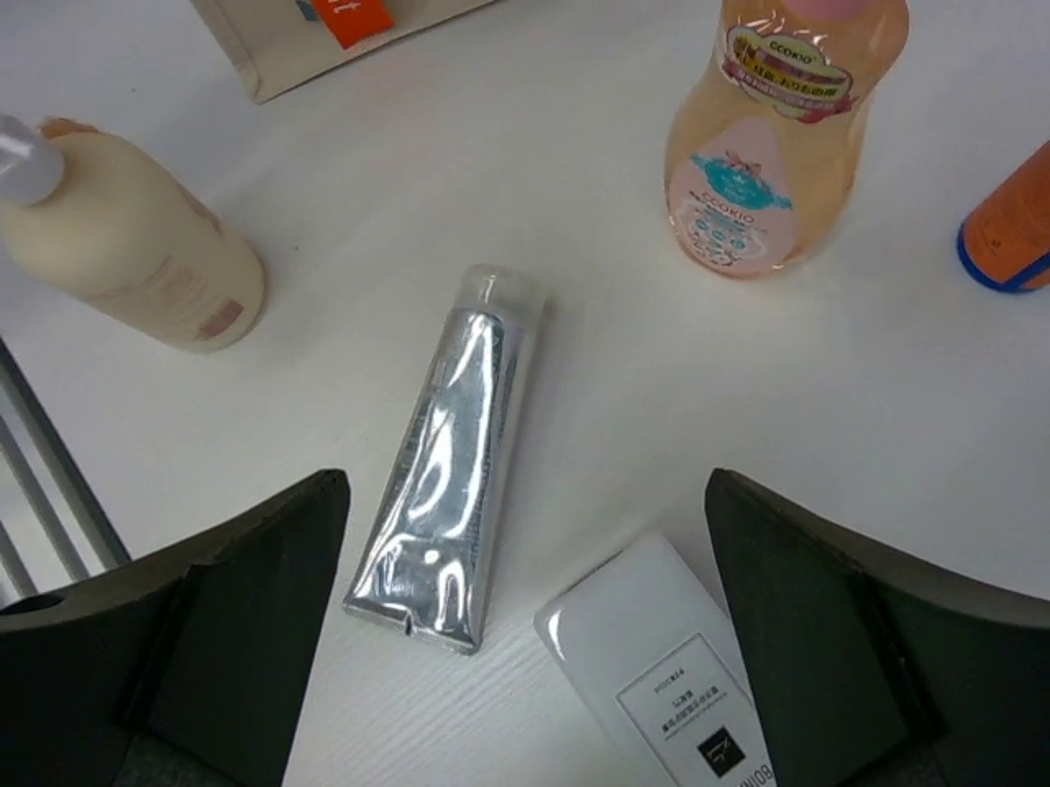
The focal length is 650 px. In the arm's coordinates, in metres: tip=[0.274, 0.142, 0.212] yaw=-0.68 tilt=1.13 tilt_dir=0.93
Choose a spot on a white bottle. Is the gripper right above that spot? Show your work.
White bottle: at (100, 225)
Where the gripper would land: (561, 533)
Offset right in the image ≈ -0.192 m
Offset up in the image ≈ 0.128 m
Image right, in the arm's axes = (cos(yaw), sin(yaw)) = (cos(-0.68), sin(-0.68)) = (0.778, -0.629)
Image up, in the arm's axes = (-sin(yaw), cos(yaw)) = (0.629, 0.778)
Move = offset right · image right + offset up · image up = -0.192 · (0.778, -0.629) + 0.128 · (0.629, 0.778) = (-0.069, 0.220) m
Target = tip + move = (0.274, 0.142) + (-0.069, 0.220) = (0.205, 0.362) m
Length of the move = √((-0.069)² + 0.220²) = 0.231 m
Lined up (within 0.02 m)? 0.231 ≥ 0.02, so no
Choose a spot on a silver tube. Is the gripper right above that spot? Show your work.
Silver tube: at (420, 582)
Where the gripper would land: (561, 533)
Offset right in the image ≈ -0.072 m
Offset up in the image ≈ -0.024 m
Image right, in the arm's axes = (cos(yaw), sin(yaw)) = (cos(-0.68), sin(-0.68)) = (0.778, -0.629)
Image up, in the arm's axes = (-sin(yaw), cos(yaw)) = (0.629, 0.778)
Move = offset right · image right + offset up · image up = -0.072 · (0.778, -0.629) + (-0.024) · (0.629, 0.778) = (-0.071, 0.027) m
Target = tip + move = (0.274, 0.142) + (-0.071, 0.027) = (0.203, 0.169) m
Length of the move = √((-0.071)² + 0.027²) = 0.076 m
Lined up (within 0.02 m)? 0.076 ≥ 0.02, so no
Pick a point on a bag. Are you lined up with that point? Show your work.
Bag: at (279, 41)
Where the gripper would land: (561, 533)
Offset right in the image ≈ -0.171 m
Offset up in the image ≈ 0.308 m
Image right, in the arm's axes = (cos(yaw), sin(yaw)) = (cos(-0.68), sin(-0.68)) = (0.778, -0.629)
Image up, in the arm's axes = (-sin(yaw), cos(yaw)) = (0.629, 0.778)
Move = offset right · image right + offset up · image up = -0.171 · (0.778, -0.629) + 0.308 · (0.629, 0.778) = (0.061, 0.347) m
Target = tip + move = (0.274, 0.142) + (0.061, 0.347) = (0.335, 0.489) m
Length of the move = √(0.061² + 0.347²) = 0.352 m
Lined up (within 0.02 m)? 0.352 ≥ 0.02, so no
